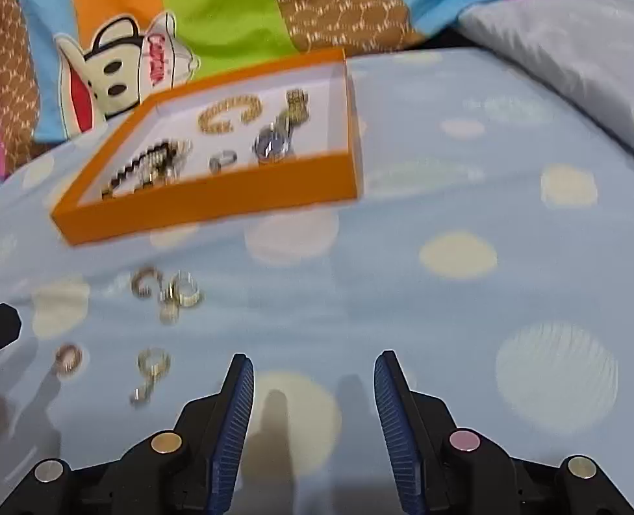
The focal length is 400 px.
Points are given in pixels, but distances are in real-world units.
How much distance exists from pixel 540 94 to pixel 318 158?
0.21 meters

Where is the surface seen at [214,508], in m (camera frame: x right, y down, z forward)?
(-0.019, 0.047, 0.063)

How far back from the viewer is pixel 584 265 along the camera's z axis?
0.15 m

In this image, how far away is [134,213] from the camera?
0.23m

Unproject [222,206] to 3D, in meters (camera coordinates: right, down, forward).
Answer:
(-0.054, -0.029, 0.224)

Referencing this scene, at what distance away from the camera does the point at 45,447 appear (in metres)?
0.14

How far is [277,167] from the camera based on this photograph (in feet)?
0.67

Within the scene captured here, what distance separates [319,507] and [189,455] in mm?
62

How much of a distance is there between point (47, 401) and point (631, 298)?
0.28 metres

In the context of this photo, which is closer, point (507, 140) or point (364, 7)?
point (507, 140)

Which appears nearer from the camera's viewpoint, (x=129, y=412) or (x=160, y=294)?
(x=129, y=412)

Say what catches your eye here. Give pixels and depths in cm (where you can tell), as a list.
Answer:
- orange tray (207, 211): 22.7 cm
- open gold hoop (145, 280)

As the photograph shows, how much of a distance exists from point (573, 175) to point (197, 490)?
0.23 metres

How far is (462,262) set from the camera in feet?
0.56

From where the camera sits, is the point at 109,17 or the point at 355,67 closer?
the point at 355,67

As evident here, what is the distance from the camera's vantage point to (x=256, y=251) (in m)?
0.21

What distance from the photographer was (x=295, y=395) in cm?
14.4

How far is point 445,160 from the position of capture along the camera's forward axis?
9.03 inches
